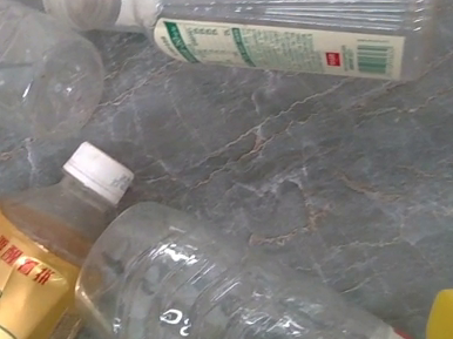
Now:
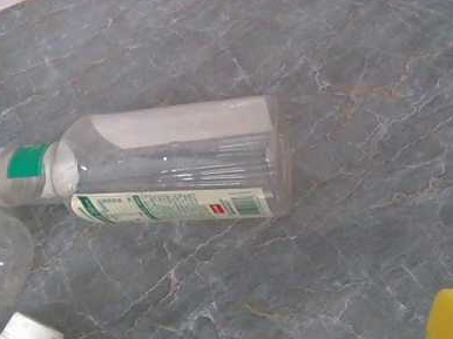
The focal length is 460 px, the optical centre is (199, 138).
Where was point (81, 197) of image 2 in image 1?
[168, 23]
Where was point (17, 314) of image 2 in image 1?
[85, 144]
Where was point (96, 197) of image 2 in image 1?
[187, 25]
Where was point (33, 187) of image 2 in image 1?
[108, 9]
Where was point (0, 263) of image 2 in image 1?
[68, 88]
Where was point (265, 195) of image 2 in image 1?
[404, 48]
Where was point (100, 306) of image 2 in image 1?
[172, 152]
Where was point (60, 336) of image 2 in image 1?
[130, 174]
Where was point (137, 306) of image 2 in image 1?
[215, 158]
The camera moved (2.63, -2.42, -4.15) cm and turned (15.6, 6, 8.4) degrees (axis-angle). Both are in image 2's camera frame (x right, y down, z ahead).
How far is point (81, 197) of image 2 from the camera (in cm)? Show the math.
Same point in image 1: (168, 23)
Lens distortion: small
With the camera's turn undone = (168, 23) rotated by (-15.6, -6, -8.4) degrees = (113, 159)
Disparity in y = 159 - 197 = -38 px
Pixels from centre = 159 - 138 = 21 px
Depth = (focal length * move down - pixels from centre * move ahead) / disparity = (460 * (-2.42) - 21 * (-4.15)) / (-38) = (-1113.2 - (-87.15)) / (-38) = -1026.05 / (-38) = 27.0 cm
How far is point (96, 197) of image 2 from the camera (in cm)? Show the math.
Same point in image 1: (187, 25)
Lens distortion: small
With the camera's turn undone = (187, 25) rotated by (-15.6, -6, -8.4) degrees = (132, 158)
Disparity in y = 158 - 197 = -39 px
Pixels from centre = 158 - 138 = 20 px
Depth = (focal length * move down - pixels from centre * move ahead) / disparity = (460 * (-2.42) - 20 * (-4.15)) / (-39) = (-1113.2 - (-83)) / (-39) = -1030.2 / (-39) = 26.4 cm
